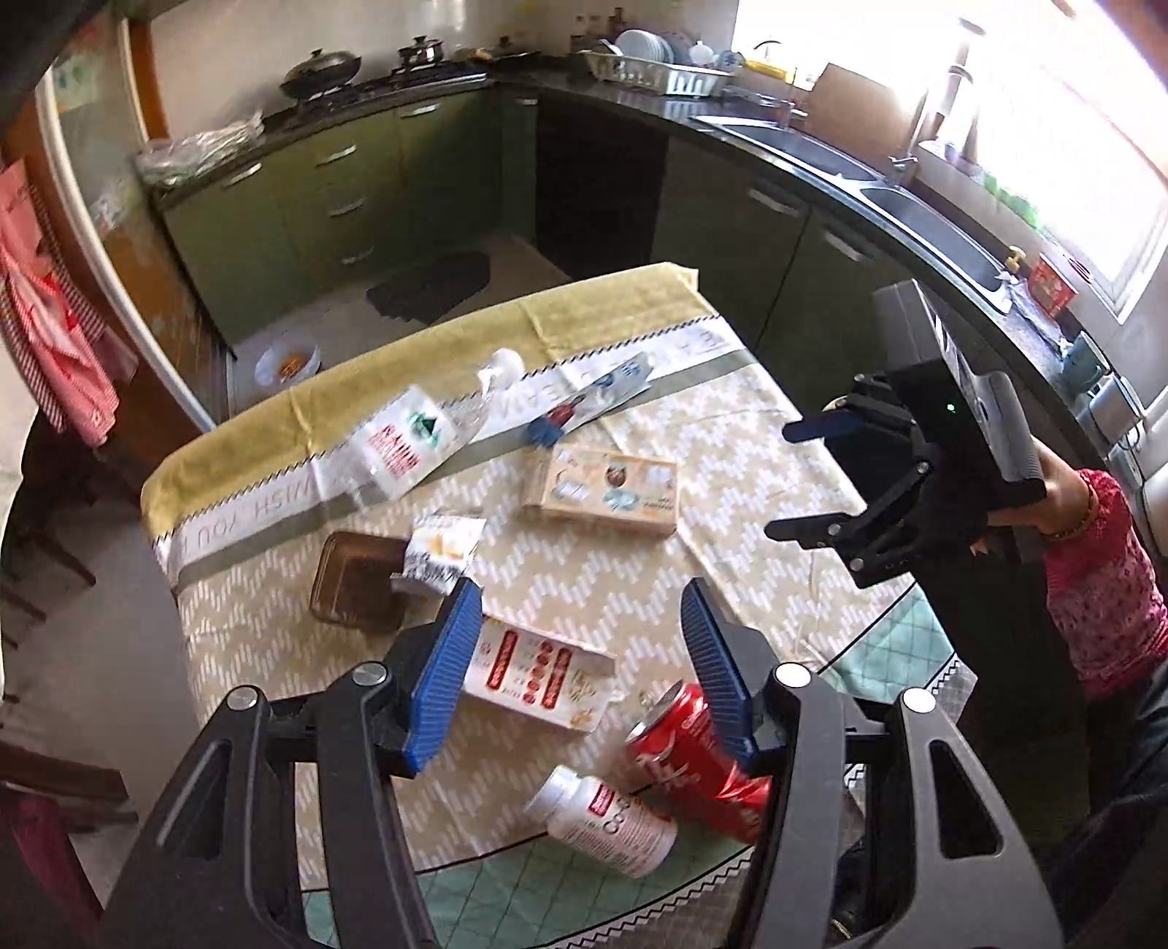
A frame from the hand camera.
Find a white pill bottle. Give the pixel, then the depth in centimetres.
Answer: (606,817), 19.3 cm
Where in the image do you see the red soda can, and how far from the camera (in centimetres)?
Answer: (694,752), 20.1 cm
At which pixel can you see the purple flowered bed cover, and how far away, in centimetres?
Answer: I'd need a view that shows the purple flowered bed cover, and this one doesn't.
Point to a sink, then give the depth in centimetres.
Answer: (858,171), 78.3 cm
